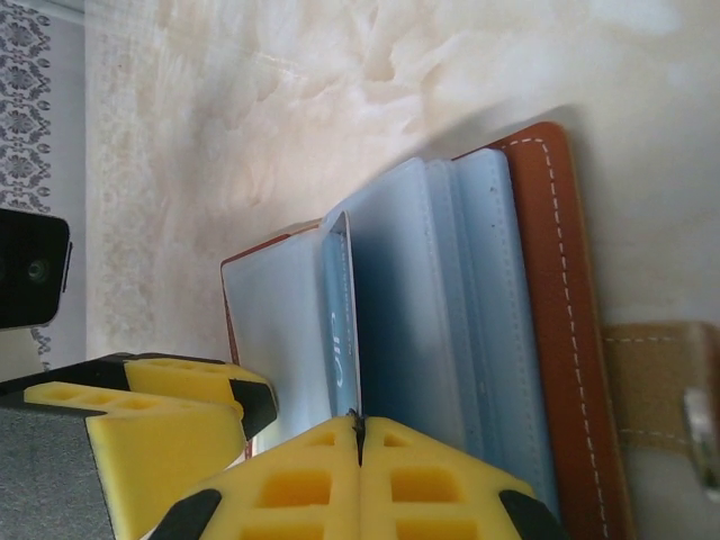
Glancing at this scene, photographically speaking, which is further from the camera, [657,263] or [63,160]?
[63,160]

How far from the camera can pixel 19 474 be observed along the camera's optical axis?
0.112m

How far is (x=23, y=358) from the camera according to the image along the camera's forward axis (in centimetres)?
17.1

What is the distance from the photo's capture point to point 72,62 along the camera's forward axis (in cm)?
62.5

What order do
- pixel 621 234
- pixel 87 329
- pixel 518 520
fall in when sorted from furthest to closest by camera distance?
pixel 87 329 → pixel 621 234 → pixel 518 520

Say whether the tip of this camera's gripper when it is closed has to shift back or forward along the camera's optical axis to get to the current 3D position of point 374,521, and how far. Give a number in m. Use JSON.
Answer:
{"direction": "back", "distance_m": 0.037}

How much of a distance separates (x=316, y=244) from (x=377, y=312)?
1.66 inches

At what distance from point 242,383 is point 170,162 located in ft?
0.610

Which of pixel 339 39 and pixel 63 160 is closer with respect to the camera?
pixel 339 39

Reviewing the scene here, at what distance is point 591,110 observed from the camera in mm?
84

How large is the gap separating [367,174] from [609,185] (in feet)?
0.232

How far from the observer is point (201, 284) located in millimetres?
245

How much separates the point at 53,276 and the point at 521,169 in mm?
174

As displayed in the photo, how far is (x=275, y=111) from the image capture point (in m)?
0.180

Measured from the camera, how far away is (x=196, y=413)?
126 mm

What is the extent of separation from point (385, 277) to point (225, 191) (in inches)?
5.56

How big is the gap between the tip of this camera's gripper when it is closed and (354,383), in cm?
1.5

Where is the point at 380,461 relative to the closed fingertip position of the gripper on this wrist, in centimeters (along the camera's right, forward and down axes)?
(0.3, -2.2, -0.5)

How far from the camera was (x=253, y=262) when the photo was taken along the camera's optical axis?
0.532 feet

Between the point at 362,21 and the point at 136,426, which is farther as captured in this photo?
the point at 362,21

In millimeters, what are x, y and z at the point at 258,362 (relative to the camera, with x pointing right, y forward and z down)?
(-39, 171, 34)

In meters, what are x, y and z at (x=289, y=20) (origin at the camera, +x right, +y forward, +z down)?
(-0.027, 0.171, -0.099)

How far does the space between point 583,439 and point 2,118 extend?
2.449 ft

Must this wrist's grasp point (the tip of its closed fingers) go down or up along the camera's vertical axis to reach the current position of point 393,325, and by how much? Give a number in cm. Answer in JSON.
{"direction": "up", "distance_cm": 2.3}

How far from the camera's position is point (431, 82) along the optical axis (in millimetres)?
115

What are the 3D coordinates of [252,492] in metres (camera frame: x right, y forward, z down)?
(-0.016, 0.064, 0.032)

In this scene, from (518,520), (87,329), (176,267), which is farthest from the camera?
(87,329)
